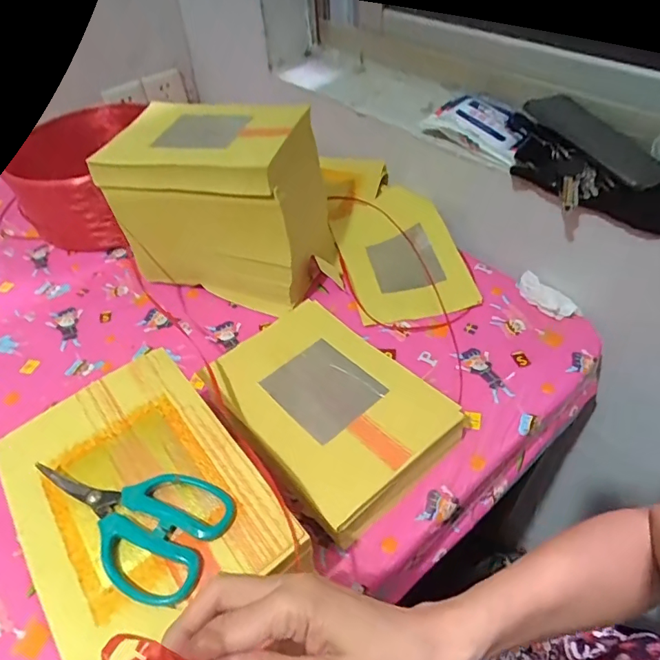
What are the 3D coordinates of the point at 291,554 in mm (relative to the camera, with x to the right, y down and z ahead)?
(-26, 156, 336)

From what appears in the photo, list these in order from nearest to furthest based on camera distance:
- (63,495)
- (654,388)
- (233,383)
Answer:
(63,495) < (233,383) < (654,388)

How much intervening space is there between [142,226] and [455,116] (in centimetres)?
44.3

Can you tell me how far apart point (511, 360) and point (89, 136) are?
2.629ft

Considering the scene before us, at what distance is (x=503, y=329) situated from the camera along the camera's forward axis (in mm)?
594

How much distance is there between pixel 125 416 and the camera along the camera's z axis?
0.418 meters

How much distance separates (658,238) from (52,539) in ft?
1.985

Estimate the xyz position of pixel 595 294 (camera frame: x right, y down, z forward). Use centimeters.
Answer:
(31.3, -4.2, 57.0)

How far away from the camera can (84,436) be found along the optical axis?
409 millimetres

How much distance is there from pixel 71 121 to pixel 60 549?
83.0 cm

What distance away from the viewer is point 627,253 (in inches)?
20.27

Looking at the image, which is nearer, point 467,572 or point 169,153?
point 169,153

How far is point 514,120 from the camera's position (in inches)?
26.25

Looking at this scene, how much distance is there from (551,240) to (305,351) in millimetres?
367

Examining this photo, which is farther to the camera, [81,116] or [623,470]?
[81,116]

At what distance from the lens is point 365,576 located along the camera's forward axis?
413 mm

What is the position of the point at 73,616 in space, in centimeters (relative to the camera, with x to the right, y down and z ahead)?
(-16.8, 18.8, 31.8)

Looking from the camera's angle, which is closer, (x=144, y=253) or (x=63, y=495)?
(x=63, y=495)

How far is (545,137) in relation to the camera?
579 millimetres

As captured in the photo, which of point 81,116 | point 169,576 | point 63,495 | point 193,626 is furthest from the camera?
point 81,116

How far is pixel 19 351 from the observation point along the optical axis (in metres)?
0.624

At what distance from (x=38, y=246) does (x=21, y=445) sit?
48.9 centimetres

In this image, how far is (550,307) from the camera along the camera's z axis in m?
0.593
